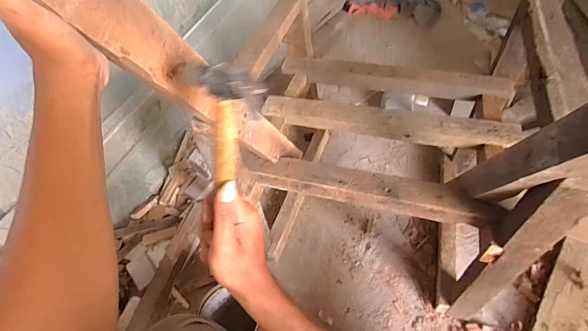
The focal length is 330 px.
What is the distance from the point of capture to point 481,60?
1317 millimetres

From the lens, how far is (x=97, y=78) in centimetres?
29.8

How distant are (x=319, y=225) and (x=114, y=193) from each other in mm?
644

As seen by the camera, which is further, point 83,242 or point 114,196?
point 114,196

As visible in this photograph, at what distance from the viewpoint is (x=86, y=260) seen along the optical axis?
24.5 centimetres

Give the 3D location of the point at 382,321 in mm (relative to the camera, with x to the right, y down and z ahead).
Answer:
(220, 386, 822)

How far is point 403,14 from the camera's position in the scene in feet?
5.563

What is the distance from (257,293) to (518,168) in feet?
1.202

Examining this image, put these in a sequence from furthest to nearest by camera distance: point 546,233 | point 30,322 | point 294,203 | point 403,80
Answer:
1. point 294,203
2. point 403,80
3. point 546,233
4. point 30,322

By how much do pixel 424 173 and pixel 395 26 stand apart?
906 mm

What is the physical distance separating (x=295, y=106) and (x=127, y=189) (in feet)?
2.073

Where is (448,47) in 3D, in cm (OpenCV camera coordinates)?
(68.5, -52.4, 147.1)

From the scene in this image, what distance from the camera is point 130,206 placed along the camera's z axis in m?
1.053

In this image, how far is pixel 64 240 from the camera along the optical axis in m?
0.242

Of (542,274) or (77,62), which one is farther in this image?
(542,274)

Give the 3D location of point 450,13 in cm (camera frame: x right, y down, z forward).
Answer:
(78.4, -76.0, 165.8)

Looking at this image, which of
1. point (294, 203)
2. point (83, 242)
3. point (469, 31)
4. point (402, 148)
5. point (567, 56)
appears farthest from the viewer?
point (469, 31)

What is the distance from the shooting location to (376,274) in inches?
35.26

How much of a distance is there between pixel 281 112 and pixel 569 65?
1.780 ft

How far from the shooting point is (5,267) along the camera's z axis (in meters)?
0.230

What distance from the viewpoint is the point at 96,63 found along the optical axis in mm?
293

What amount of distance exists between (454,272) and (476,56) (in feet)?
3.158

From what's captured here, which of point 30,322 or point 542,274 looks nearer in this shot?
point 30,322
